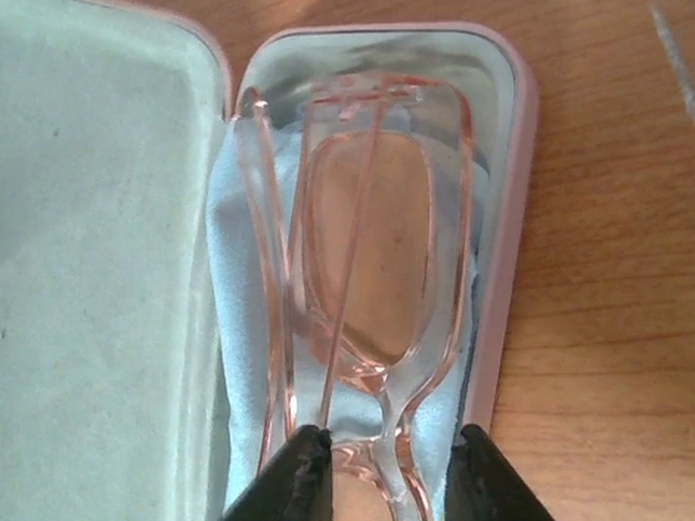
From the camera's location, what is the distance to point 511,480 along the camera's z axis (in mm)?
72

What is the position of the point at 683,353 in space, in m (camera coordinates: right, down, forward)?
(0.062, 0.017, 0.103)

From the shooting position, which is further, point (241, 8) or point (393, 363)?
point (241, 8)

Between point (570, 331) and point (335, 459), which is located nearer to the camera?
point (570, 331)

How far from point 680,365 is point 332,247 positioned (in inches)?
2.94

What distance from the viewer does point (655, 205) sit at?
0.104m

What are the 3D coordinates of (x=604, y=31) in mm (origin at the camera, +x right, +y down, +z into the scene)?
(50, -44, 108)

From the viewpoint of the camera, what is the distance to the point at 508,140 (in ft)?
0.364

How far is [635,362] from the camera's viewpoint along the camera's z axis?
0.108m

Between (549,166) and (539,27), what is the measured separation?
0.029 metres

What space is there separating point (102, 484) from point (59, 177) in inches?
3.06

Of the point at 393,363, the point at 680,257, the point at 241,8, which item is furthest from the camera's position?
the point at 241,8

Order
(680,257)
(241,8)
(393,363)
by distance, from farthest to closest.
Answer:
(241,8)
(393,363)
(680,257)

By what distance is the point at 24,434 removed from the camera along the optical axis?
0.141 meters

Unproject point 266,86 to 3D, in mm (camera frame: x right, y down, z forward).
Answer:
(-19, -41, 136)

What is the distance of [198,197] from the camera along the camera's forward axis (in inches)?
5.90

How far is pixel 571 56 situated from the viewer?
11.1cm

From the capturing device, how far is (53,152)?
0.437ft

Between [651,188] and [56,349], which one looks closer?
[651,188]

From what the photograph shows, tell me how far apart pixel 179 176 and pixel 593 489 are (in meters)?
0.120

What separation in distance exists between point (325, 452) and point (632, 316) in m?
0.064

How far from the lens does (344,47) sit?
0.415 feet

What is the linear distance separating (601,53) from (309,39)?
2.44 inches
